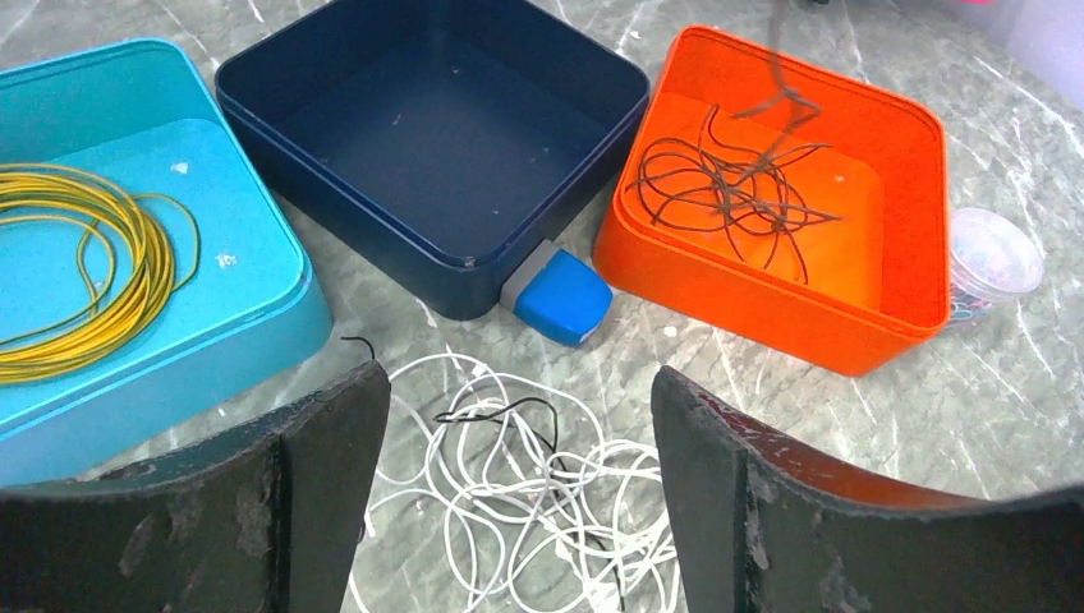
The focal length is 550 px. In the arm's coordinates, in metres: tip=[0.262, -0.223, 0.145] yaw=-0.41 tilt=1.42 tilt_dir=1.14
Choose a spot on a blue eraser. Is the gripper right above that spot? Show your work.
Blue eraser: at (555, 293)
Spot straight below the gripper: (485, 478)
Gap right in the picture: about 0.031 m
Gap up in the picture: about 0.097 m
Picture right, in the arm's axes = (cos(yaw), sin(yaw)) = (cos(-0.41), sin(-0.41)) = (0.917, -0.399)
Picture up, in the arm's axes = (-sin(yaw), cos(yaw)) = (0.399, 0.917)
Move = gap right * picture right + gap up * picture up = 0.031 * (0.917, -0.399) + 0.097 * (0.399, 0.917) = (0.067, 0.077) m
Goal = tip + move = (0.262, -0.223) + (0.067, 0.077) = (0.329, -0.146) m
Distance to move = sqrt(0.067^2 + 0.077^2) = 0.102 m
Lined up (within 0.02 m)? 0.102 >= 0.02, so no
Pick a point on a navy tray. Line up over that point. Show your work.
Navy tray: at (435, 115)
Spot straight below the gripper: (485, 478)
Gap right in the picture: about -0.049 m
Gap up in the picture: about 0.238 m
Picture right, in the arm's axes = (cos(yaw), sin(yaw)) = (cos(-0.41), sin(-0.41)) = (0.917, -0.399)
Picture up, in the arm's axes = (-sin(yaw), cos(yaw)) = (0.399, 0.917)
Move = gap right * picture right + gap up * picture up = -0.049 * (0.917, -0.399) + 0.238 * (0.399, 0.917) = (0.050, 0.238) m
Goal = tip + move = (0.262, -0.223) + (0.050, 0.238) = (0.312, 0.015) m
Distance to move = sqrt(0.050^2 + 0.238^2) = 0.243 m
Lined up already (within 0.02 m)? 0.243 >= 0.02, so no
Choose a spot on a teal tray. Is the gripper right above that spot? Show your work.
Teal tray: at (110, 114)
Spot straight below the gripper: (485, 478)
Gap right in the picture: about -0.225 m
Gap up in the picture: about 0.188 m
Picture right, in the arm's axes = (cos(yaw), sin(yaw)) = (cos(-0.41), sin(-0.41)) = (0.917, -0.399)
Picture up, in the arm's axes = (-sin(yaw), cos(yaw)) = (0.399, 0.917)
Move = gap right * picture right + gap up * picture up = -0.225 * (0.917, -0.399) + 0.188 * (0.399, 0.917) = (-0.131, 0.262) m
Goal = tip + move = (0.262, -0.223) + (-0.131, 0.262) = (0.131, 0.039) m
Distance to move = sqrt((-0.131)^2 + 0.262^2) = 0.293 m
Lined up (within 0.02 m)? 0.293 >= 0.02, so no
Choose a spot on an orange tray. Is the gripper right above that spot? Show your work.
Orange tray: at (845, 319)
Spot straight below the gripper: (485, 478)
Gap right in the picture: about 0.177 m
Gap up in the picture: about 0.080 m
Picture right, in the arm's axes = (cos(yaw), sin(yaw)) = (cos(-0.41), sin(-0.41)) = (0.917, -0.399)
Picture up, in the arm's axes = (-sin(yaw), cos(yaw)) = (0.399, 0.917)
Move = gap right * picture right + gap up * picture up = 0.177 * (0.917, -0.399) + 0.080 * (0.399, 0.917) = (0.194, 0.003) m
Goal = tip + move = (0.262, -0.223) + (0.194, 0.003) = (0.456, -0.220) m
Distance to move = sqrt(0.194^2 + 0.003^2) = 0.194 m
Lined up (within 0.02 m)? 0.194 >= 0.02, so no
